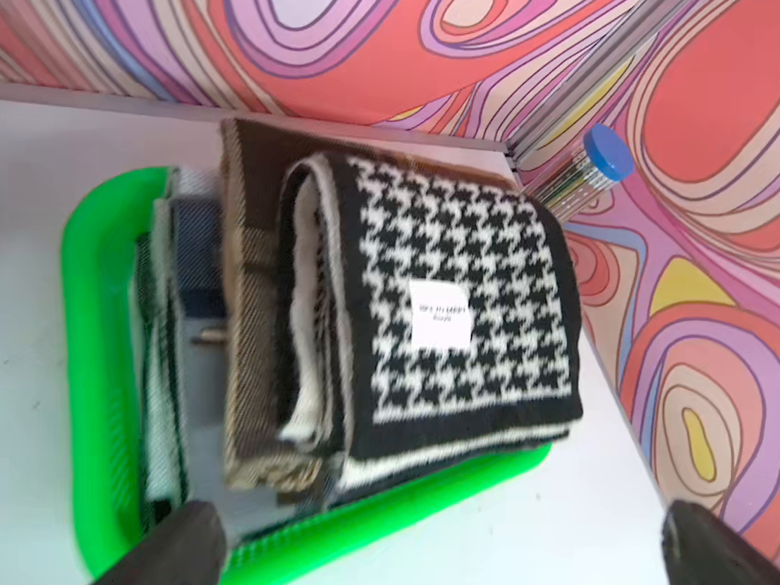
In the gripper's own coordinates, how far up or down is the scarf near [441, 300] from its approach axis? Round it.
You'd move 7 centimetres down.
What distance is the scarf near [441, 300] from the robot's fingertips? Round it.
The gap is 22 centimetres.
